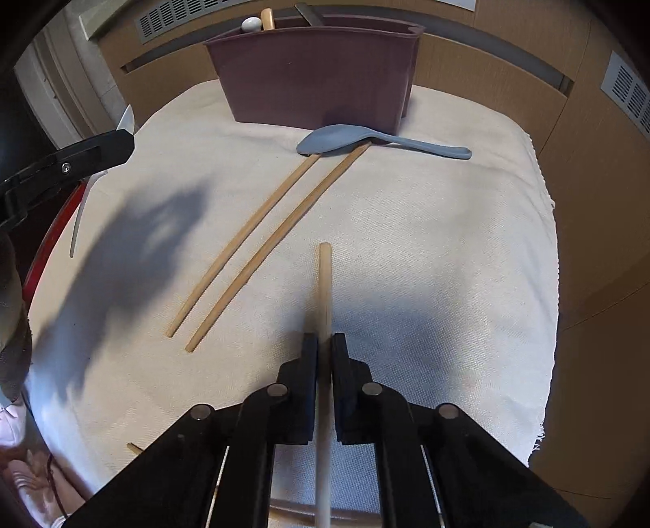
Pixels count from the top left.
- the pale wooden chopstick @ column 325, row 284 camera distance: 14 cm
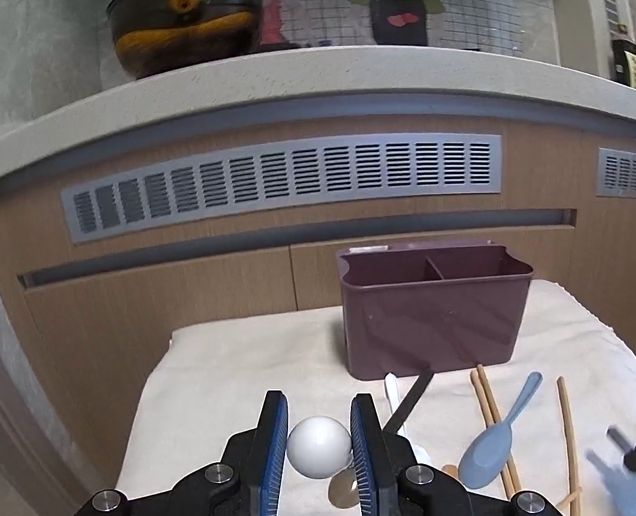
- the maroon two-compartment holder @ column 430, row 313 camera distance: 32 cm
